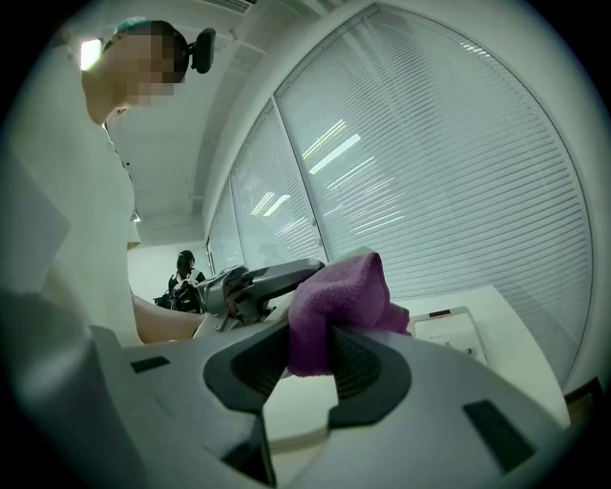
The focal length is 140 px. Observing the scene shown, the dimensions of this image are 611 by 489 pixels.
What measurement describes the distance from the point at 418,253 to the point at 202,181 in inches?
156.05

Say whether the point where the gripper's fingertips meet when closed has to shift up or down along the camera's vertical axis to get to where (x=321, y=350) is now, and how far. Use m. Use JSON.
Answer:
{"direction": "down", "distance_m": 0.026}

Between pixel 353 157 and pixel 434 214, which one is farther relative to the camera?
pixel 353 157

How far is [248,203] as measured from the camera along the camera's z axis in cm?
130.8

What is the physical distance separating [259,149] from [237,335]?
1404 mm

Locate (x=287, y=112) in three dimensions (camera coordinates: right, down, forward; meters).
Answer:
(-0.131, -0.921, 0.792)

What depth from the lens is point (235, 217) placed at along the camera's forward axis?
62.55 inches

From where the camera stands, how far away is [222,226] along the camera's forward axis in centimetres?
206.6

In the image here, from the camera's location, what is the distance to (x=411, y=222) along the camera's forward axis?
437 mm

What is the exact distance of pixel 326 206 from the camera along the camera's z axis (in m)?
0.693

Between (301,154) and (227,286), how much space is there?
2.762 ft

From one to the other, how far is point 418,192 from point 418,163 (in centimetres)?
10.2

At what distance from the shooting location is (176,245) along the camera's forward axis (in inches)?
126.86

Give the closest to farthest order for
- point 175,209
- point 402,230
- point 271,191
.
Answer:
point 402,230, point 271,191, point 175,209

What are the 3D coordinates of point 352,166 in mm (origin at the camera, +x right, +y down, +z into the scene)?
(199, -334, 561)

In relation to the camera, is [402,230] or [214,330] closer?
[214,330]

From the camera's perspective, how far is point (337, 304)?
0.306 feet

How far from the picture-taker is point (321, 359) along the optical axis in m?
0.091

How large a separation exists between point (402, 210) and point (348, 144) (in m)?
0.370

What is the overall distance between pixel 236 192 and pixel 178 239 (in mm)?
3351

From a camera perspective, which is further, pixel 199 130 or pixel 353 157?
pixel 199 130

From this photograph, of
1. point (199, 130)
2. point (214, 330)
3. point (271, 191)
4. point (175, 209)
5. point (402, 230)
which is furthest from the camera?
point (175, 209)

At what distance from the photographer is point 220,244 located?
2325 millimetres

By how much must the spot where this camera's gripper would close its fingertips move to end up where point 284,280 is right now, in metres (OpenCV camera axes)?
(-0.013, -0.019, 0.023)

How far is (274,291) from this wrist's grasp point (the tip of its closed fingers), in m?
0.035

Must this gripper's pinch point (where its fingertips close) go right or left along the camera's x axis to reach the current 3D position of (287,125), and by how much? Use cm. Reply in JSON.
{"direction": "left", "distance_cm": 12.0}

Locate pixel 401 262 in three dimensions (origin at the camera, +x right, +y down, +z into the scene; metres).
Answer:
(0.355, 0.068, 0.480)
